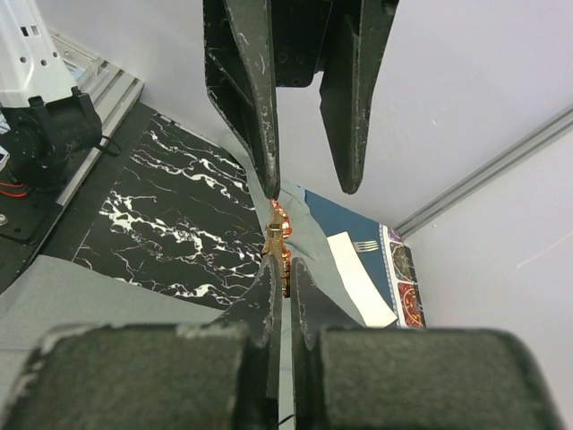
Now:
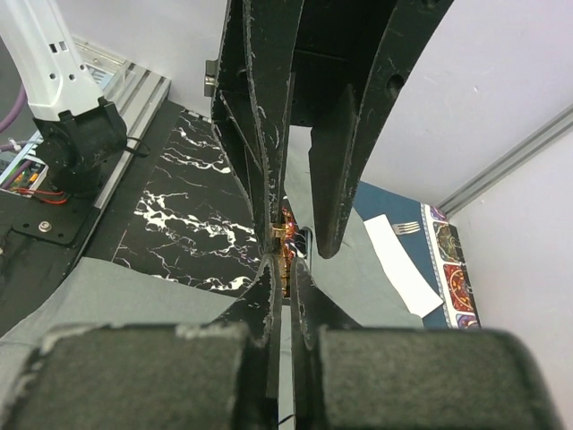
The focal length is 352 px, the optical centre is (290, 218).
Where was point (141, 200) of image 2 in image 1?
[107, 200]
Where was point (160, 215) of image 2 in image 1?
[127, 217]
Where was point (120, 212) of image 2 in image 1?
[83, 211]
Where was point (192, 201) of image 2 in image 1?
[160, 205]
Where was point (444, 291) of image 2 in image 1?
[398, 308]
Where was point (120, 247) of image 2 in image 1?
[82, 247]
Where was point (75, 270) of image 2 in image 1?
[30, 269]
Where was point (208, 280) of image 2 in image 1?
[172, 286]
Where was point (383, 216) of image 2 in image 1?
[345, 233]
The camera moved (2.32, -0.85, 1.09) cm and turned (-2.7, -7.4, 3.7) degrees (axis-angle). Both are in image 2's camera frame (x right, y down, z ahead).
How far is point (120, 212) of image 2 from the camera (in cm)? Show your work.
In image 1: (83, 211)
Lens distortion: small
Without the rotation = (83, 211) rotated by (2.7, 7.4, -3.7) degrees = (139, 206)
Parallax in x = 139 - 120 = 19 px
Pixels from centre = 139 - 290 = -151 px
Depth = (focal length * move right - pixels from centre * move ahead) / parallax = (352 * 2.32 - (-151) * 1.09) / 19 = (816.64 - (-164.59)) / 19 = 981.23 / 19 = 51.6 cm
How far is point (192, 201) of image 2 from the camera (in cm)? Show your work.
In image 1: (160, 205)
Lens distortion: small
Without the rotation = (160, 205) rotated by (2.7, 7.4, -3.7) degrees = (208, 196)
Parallax in x = 208 - 192 = 16 px
Pixels from centre = 208 - 290 = -82 px
Depth = (focal length * move right - pixels from centre * move ahead) / parallax = (352 * 2.32 - (-82) * 1.09) / 16 = (816.64 - (-89.38)) / 16 = 906.02 / 16 = 56.6 cm
